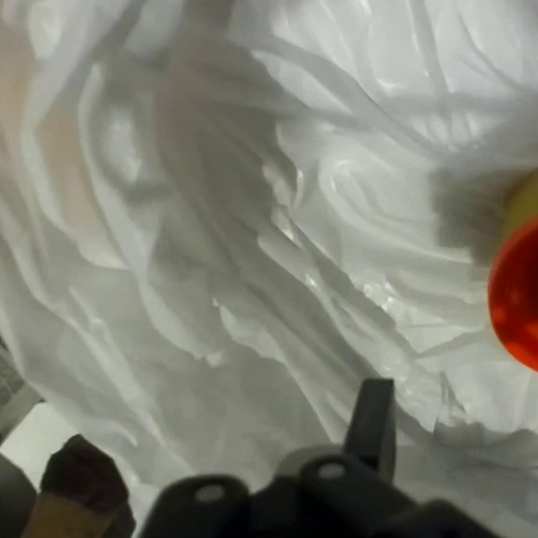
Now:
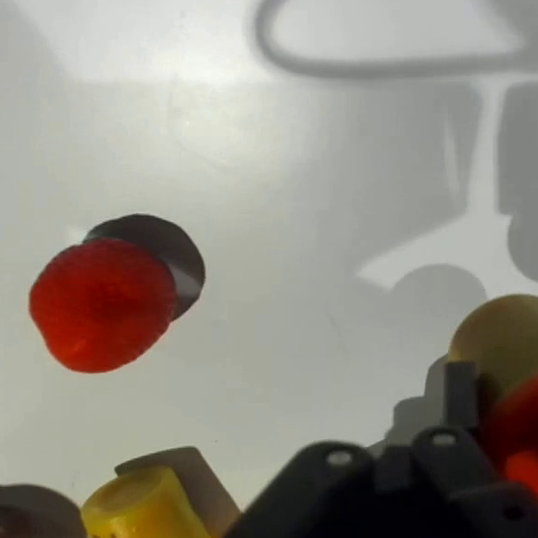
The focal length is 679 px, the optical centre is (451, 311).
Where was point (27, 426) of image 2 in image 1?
out of view
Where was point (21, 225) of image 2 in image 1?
out of view
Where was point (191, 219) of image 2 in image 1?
out of view
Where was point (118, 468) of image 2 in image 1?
out of view
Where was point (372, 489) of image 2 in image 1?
on the gripper
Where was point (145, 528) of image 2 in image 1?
out of view
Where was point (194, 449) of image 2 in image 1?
out of view
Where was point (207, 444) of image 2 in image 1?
out of view
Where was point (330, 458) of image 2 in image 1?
on the gripper
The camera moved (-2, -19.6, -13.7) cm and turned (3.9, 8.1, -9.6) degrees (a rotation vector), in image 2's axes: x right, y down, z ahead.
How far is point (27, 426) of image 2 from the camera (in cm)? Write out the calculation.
Same point in image 1: out of view, so can't triangulate
Estimated depth ≈ 28.7 cm
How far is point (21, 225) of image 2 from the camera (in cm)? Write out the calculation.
Same point in image 1: out of view, so can't triangulate
Estimated depth ≈ 24.6 cm
